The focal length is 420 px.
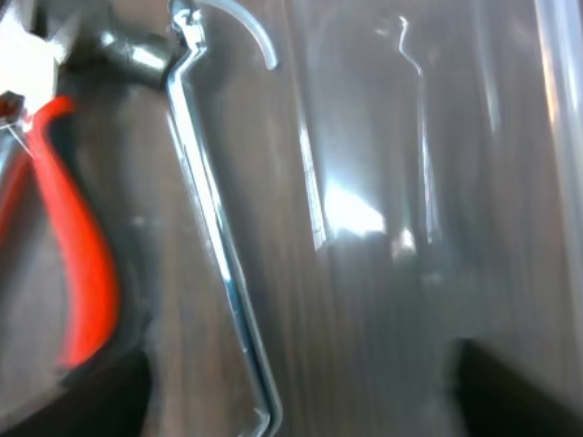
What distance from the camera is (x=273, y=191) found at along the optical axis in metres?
0.153

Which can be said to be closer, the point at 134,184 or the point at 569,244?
the point at 134,184

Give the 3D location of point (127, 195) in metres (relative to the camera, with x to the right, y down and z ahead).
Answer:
(-0.053, -0.008, 0.139)

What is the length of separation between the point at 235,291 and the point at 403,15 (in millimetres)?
128

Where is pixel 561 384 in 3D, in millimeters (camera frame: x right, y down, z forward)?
(123, 75, 188)

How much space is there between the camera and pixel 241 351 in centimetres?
14.7

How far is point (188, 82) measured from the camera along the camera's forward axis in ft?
0.474

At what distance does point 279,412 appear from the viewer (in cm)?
15.0

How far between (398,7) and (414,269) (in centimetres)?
10.6

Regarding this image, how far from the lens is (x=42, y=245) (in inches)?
5.18

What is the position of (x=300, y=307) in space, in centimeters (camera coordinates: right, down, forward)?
(0.3, 3.2, 15.4)

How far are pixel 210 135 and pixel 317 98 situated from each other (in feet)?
0.140

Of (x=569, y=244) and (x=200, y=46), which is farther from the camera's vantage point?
(x=569, y=244)

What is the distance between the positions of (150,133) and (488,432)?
0.126m

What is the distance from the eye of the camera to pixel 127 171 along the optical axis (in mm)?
139

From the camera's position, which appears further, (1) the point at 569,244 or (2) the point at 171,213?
(1) the point at 569,244

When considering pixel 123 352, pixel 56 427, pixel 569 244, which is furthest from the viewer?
pixel 569 244

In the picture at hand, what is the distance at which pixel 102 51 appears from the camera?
0.439ft

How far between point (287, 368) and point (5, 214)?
10.4cm

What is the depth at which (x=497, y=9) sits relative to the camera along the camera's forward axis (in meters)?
0.184

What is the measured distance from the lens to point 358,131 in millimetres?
163

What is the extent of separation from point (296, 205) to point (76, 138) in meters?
0.076

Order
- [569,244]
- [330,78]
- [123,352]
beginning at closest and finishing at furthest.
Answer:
[123,352]
[330,78]
[569,244]
